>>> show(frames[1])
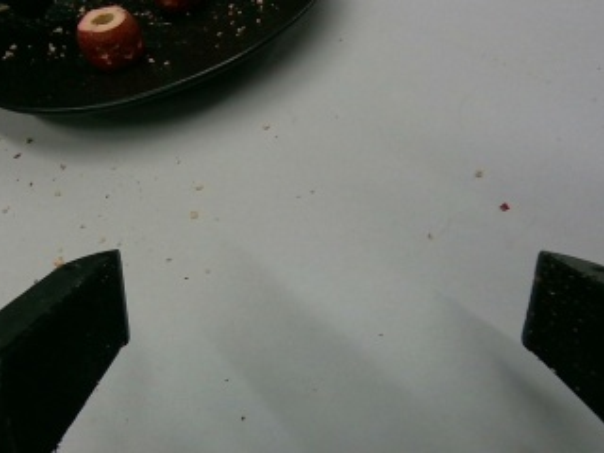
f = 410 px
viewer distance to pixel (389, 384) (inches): 4.3
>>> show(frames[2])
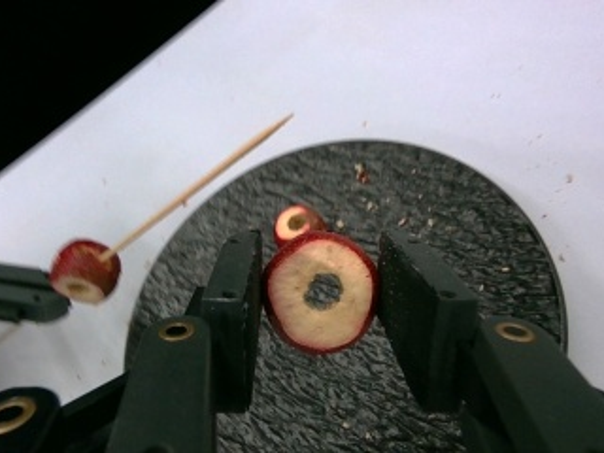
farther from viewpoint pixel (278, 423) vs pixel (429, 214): pixel (429, 214)
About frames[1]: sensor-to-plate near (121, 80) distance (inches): 7.3
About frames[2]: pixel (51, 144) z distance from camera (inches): 17.8
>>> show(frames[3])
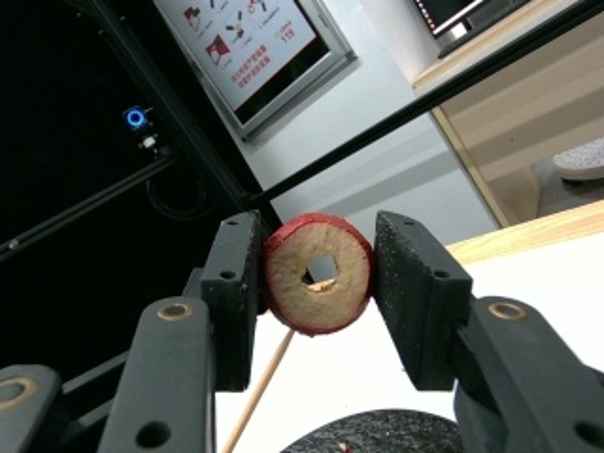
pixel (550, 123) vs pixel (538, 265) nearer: pixel (538, 265)
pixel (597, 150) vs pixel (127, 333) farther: pixel (597, 150)
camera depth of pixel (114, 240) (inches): 54.6
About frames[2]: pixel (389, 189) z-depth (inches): 9.1
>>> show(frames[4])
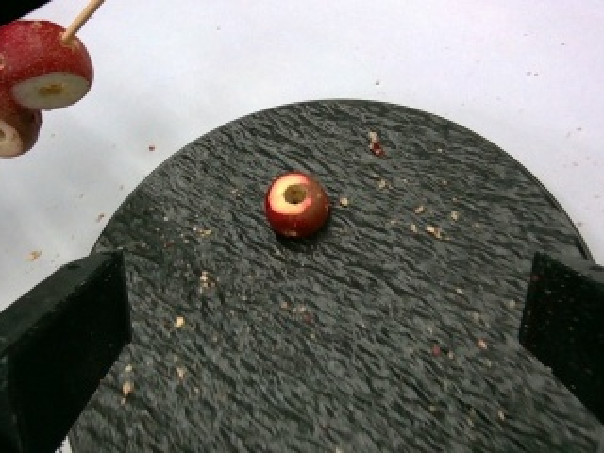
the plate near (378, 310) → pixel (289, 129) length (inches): 4.1
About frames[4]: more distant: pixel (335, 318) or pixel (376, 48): pixel (376, 48)
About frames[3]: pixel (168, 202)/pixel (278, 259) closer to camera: pixel (278, 259)
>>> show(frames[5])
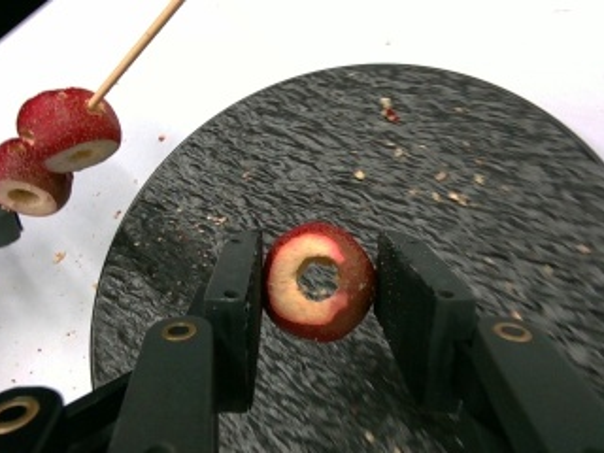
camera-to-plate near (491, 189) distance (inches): 6.4
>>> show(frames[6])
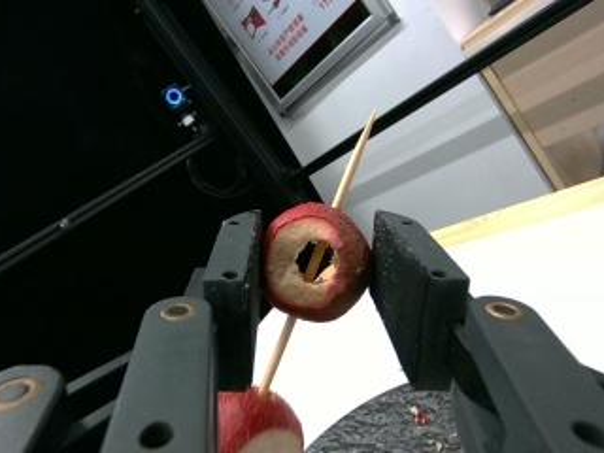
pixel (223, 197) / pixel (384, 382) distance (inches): 52.4
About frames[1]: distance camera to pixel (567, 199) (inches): 5.2
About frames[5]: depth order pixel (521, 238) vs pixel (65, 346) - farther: pixel (65, 346)
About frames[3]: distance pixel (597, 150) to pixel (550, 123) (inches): 20.9
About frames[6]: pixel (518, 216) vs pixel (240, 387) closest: pixel (240, 387)
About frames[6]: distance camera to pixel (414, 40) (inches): 52.8
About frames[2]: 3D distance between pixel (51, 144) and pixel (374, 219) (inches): 16.0
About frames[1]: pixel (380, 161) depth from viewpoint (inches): 6.0
